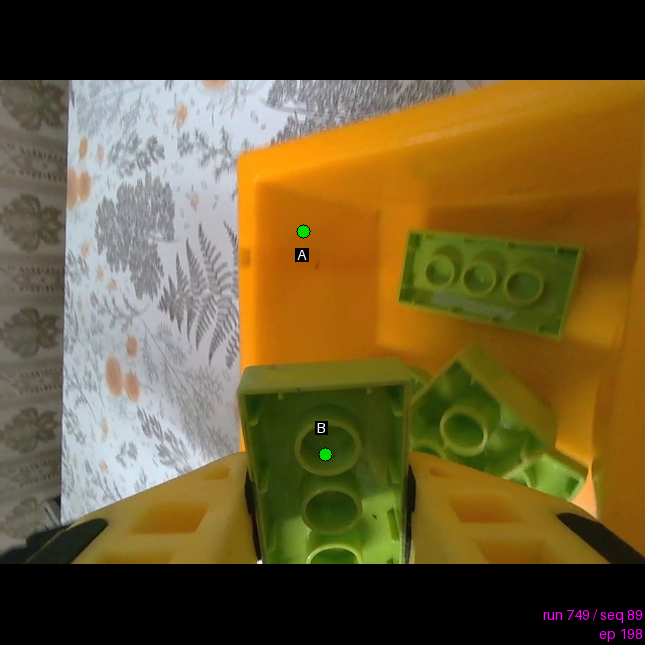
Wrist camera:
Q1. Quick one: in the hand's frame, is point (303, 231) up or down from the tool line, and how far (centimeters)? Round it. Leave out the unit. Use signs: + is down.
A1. -4

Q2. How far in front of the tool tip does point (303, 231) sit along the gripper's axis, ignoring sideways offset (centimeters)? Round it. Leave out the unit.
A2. 8

